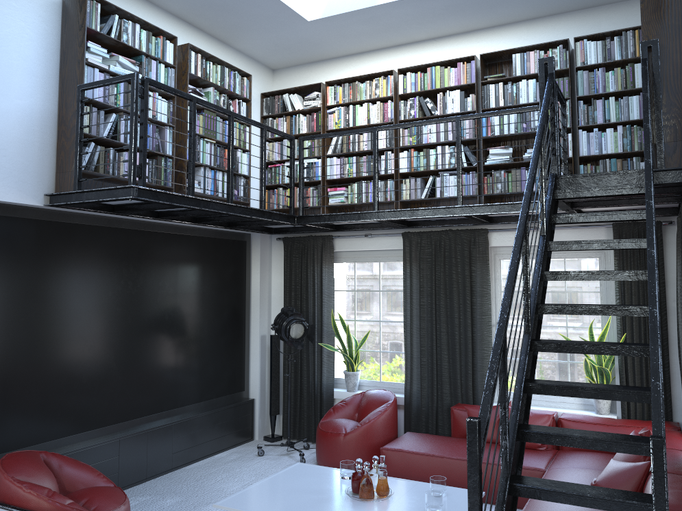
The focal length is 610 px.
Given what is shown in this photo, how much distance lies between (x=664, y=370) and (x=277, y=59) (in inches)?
208

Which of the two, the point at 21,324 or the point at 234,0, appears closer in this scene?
the point at 21,324

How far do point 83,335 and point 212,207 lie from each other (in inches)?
60.9

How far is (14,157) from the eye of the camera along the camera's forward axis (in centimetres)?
450

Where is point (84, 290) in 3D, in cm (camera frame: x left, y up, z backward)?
(219, -30, -519)

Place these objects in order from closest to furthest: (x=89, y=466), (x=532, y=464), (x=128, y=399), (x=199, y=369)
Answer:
(x=89, y=466)
(x=532, y=464)
(x=128, y=399)
(x=199, y=369)

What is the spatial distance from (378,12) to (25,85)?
3.33 meters

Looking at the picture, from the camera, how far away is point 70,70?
15.7ft

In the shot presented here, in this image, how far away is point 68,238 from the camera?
5.06 m

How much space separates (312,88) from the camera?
23.4 feet

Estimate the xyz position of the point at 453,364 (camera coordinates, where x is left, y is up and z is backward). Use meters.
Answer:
(-1.16, -1.12, -6.31)

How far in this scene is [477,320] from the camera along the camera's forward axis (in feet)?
20.3

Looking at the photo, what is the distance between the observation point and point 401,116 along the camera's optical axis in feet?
21.4

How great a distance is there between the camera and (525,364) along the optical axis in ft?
9.47

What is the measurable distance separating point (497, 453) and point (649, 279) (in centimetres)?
326

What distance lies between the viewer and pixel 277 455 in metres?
6.57

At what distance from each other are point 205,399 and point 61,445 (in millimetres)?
1776

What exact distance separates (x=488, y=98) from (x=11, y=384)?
4.94 meters

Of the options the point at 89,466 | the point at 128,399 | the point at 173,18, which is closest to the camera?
the point at 89,466

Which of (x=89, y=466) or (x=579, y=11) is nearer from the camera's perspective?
(x=89, y=466)

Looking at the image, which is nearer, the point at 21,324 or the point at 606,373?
the point at 21,324

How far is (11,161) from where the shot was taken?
4.49m

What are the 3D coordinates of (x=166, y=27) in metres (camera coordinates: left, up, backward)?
(1.74, 2.27, -5.94)
